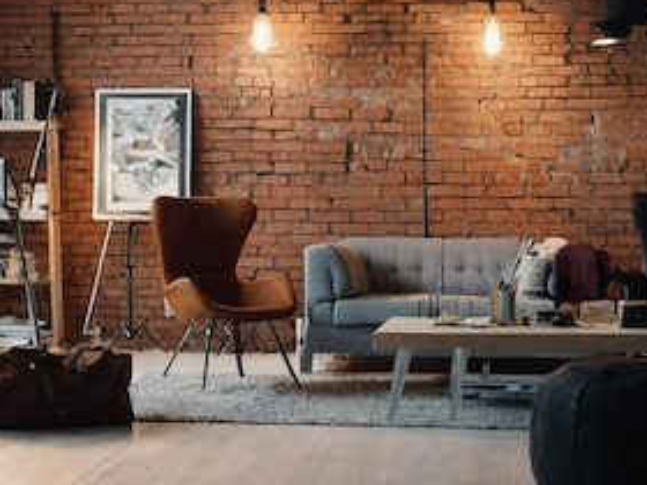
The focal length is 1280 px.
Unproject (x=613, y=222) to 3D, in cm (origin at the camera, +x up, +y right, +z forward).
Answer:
(13, 189, 830)

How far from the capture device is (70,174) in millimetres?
8757

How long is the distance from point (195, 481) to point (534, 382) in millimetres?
2445

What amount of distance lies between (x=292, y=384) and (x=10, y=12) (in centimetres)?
351

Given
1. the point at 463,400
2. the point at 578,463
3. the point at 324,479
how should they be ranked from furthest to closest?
the point at 463,400
the point at 324,479
the point at 578,463

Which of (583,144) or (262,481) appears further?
(583,144)

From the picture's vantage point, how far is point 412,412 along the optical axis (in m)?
6.10

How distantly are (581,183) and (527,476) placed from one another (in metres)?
4.03

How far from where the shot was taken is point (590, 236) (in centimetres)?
833

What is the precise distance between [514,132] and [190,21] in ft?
7.54

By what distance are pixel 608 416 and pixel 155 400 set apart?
10.2 feet

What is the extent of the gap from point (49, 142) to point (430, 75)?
2569mm

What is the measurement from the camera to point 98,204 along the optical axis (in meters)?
8.62

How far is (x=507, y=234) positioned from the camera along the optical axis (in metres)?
8.40

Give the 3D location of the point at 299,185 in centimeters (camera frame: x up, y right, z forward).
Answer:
(38, -16, 857)

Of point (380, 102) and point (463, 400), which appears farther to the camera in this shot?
point (380, 102)

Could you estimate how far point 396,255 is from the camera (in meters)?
8.06

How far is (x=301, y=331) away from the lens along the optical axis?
7.55 metres

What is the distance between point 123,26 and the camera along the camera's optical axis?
868 cm

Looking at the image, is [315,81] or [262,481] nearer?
[262,481]

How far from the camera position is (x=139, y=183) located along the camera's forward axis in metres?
8.62

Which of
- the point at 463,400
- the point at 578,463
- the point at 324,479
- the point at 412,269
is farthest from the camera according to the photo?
the point at 412,269

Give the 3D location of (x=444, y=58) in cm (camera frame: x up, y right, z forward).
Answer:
(121, 80, 842)
